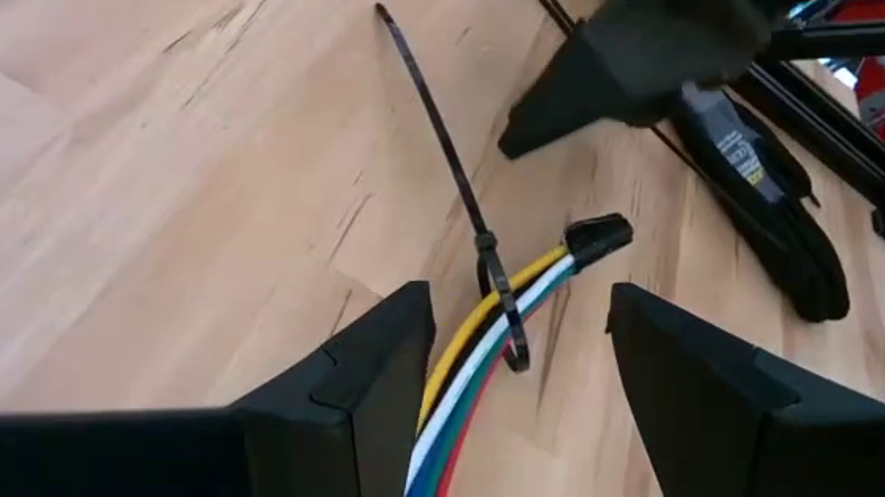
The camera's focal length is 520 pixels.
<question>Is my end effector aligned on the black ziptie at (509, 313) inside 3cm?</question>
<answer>No.</answer>
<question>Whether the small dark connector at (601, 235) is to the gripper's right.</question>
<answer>Yes.</answer>
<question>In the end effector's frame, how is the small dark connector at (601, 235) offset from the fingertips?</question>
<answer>Right: 4.8cm; down: 3.6cm; forward: 12.8cm.</answer>
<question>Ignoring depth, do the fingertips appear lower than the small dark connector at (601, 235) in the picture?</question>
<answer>Yes.</answer>
